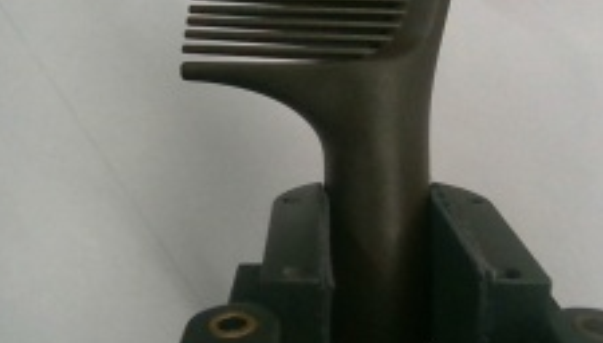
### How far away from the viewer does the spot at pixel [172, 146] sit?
It's about 21.7 cm away.

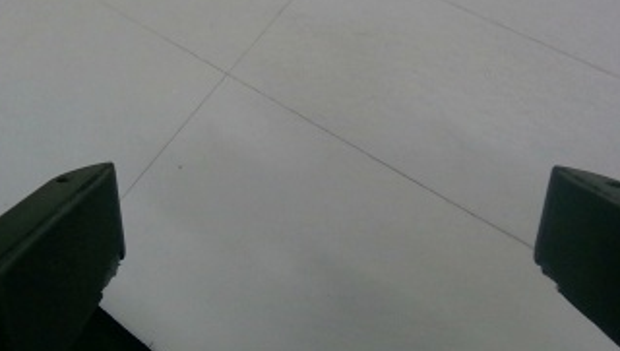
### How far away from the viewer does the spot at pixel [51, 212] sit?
It's about 6.8 cm away.

